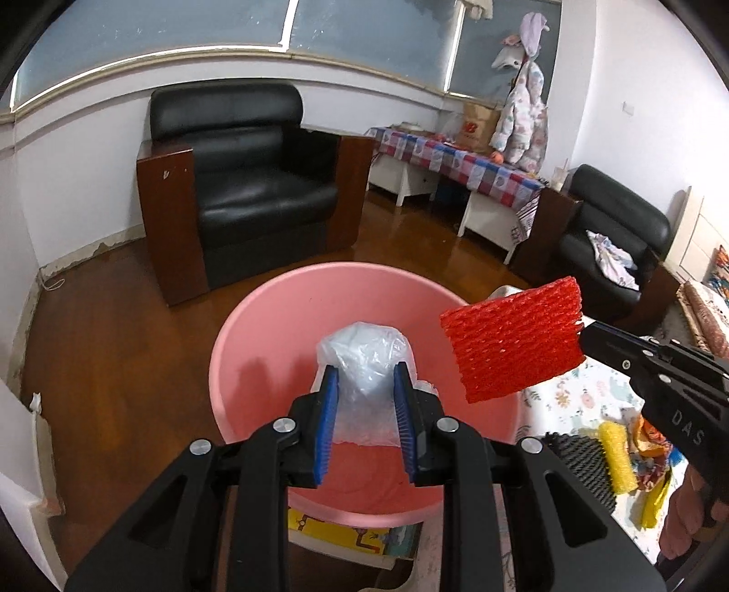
1. how far the spot at pixel (x=363, y=152) from the spot at pixel (x=430, y=225)
I need it in millimeters.
about 880 mm
2. How far apart, point to point, are the spot at pixel (x=128, y=325) and the spot at pixel (x=377, y=369) in millimeters?
about 1063 mm
3. farther from camera: the spot at pixel (x=164, y=145) or the spot at pixel (x=308, y=234)?
the spot at pixel (x=308, y=234)
4. Check if the spot at pixel (x=128, y=325) is closer to camera than the spot at pixel (x=439, y=80).
yes
5. What depth does the camera see the spot at pixel (x=377, y=369) at in millimeters?
about 118 mm
6. what depth is the spot at pixel (x=430, y=225) at
I need it in millimeters.
about 1782 mm
